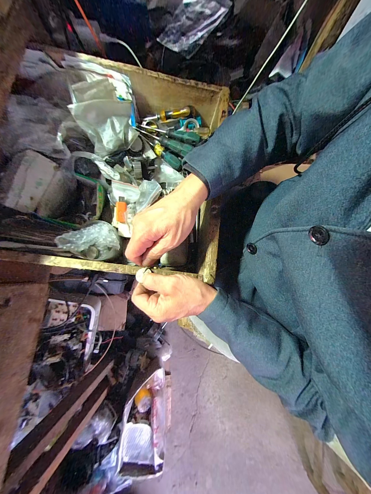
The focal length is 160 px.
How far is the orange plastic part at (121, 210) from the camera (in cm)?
33.0
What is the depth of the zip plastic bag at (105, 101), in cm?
32.1
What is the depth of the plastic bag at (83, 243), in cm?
30.1
